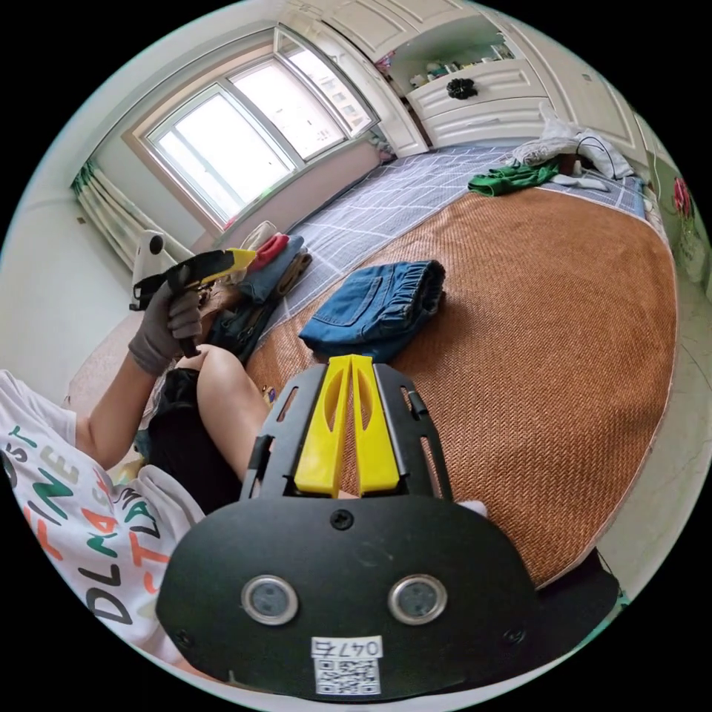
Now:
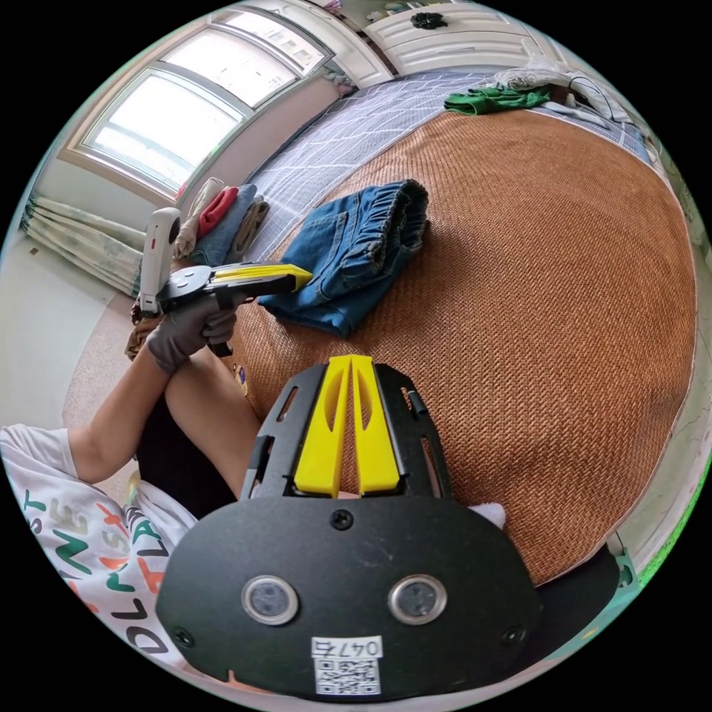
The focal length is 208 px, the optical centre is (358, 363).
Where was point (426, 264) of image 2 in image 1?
[440, 324]
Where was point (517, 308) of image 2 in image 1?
[504, 356]
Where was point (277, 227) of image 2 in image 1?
[318, 278]
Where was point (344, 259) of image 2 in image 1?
[383, 314]
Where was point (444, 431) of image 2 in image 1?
[446, 442]
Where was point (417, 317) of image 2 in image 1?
[430, 362]
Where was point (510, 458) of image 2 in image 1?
[496, 461]
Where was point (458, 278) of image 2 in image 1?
[462, 335]
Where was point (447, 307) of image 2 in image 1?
[453, 355]
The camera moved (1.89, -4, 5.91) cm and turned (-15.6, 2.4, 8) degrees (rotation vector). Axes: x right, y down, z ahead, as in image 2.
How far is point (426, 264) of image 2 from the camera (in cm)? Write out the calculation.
In image 1: (440, 324)
Lens distortion: too large to triangulate
Estimated depth ≈ 19.9 cm
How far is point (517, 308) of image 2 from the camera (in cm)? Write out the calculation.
In image 1: (504, 356)
Lens distortion: too large to triangulate
Estimated depth ≈ 14.4 cm
